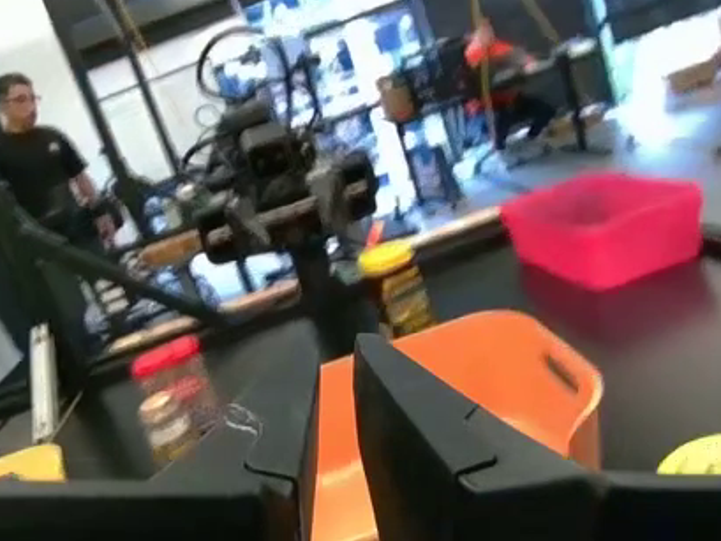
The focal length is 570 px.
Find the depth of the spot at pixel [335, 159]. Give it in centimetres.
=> 59
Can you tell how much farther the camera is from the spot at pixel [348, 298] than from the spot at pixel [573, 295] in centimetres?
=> 19
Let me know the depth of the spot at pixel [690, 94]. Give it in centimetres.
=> 422
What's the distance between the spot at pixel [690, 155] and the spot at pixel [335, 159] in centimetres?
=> 366
